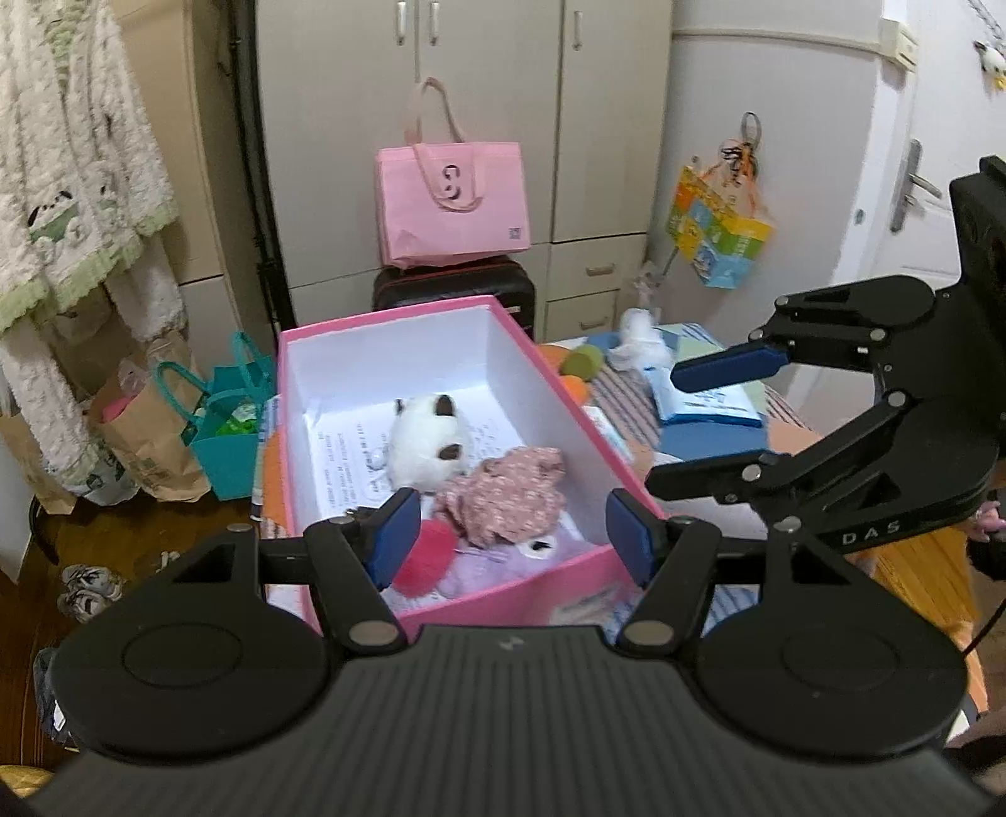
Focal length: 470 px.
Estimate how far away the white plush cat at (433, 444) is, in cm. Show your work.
Real span ≈ 7.1 cm
Opposite edges: (383, 454), (470, 437)
Span in the image = √((470 - 383)² + (454 - 437)²) = 89 px
Distance from the camera = focal length × real span / span in the image = 470 × 7.1 / 89 = 37.5 cm
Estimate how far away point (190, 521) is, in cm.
101.0
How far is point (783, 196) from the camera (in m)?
0.84
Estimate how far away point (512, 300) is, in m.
1.01
